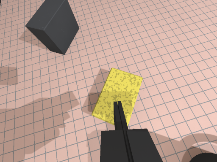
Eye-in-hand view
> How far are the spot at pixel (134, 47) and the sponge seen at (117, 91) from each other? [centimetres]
About 11 centimetres apart.
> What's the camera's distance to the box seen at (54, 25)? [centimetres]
It's roughly 18 centimetres from the lens.
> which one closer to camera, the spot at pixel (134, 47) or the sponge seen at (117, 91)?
The sponge seen at (117, 91).
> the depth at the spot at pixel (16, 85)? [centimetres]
Close to 21 centimetres.
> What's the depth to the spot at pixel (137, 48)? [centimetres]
Approximately 22 centimetres.
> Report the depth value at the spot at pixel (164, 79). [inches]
Its depth is about 7 inches.
